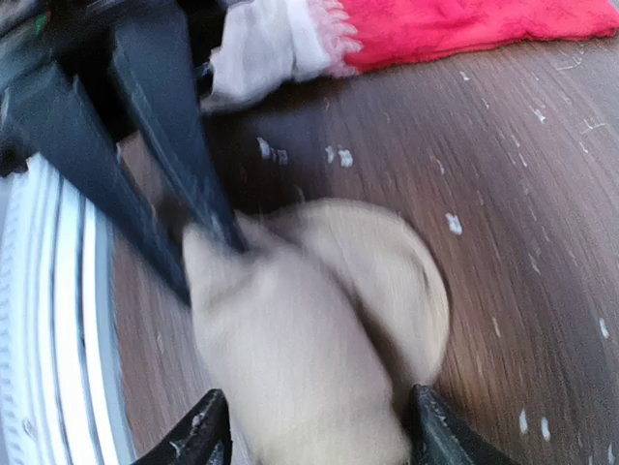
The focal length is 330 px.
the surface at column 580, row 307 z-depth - 9.0 centimeters
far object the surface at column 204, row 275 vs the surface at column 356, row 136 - the surface at column 356, row 136
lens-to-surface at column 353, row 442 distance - 6.0 centimeters
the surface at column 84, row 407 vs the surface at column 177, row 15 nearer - the surface at column 177, row 15
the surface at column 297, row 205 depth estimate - 13.0 centimeters
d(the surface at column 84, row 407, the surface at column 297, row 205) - 14.8 centimeters
